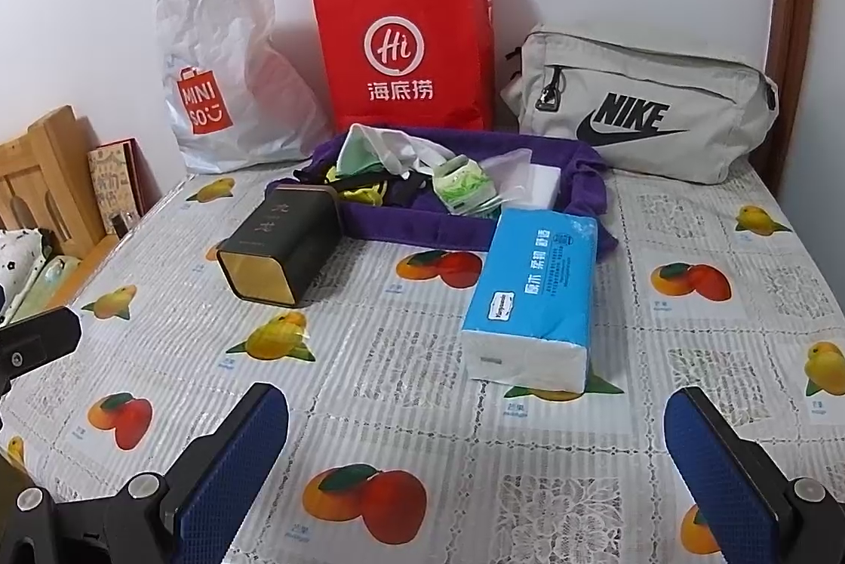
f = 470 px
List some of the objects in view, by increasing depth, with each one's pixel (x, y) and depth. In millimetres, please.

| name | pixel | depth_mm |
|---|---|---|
| blue tissue pack | [526, 324] | 312 |
| black box | [274, 257] | 379 |
| purple fabric basket | [427, 223] | 464 |

